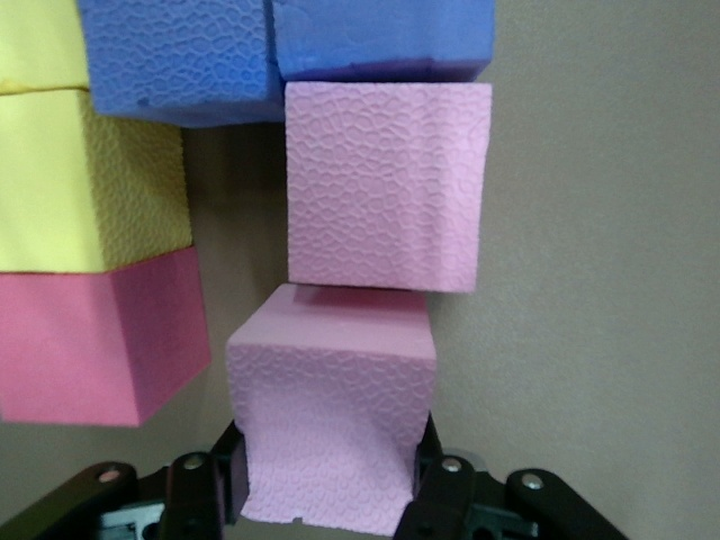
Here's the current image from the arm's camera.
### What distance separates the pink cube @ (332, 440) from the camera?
Roughly 12.5 centimetres

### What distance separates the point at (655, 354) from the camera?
Roughly 19.0 centimetres

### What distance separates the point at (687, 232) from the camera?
Roughly 17.7 centimetres

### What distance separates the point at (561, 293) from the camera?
Roughly 18.9 centimetres

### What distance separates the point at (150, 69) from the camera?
Roughly 13.0 centimetres

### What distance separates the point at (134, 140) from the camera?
Roughly 16.4 centimetres

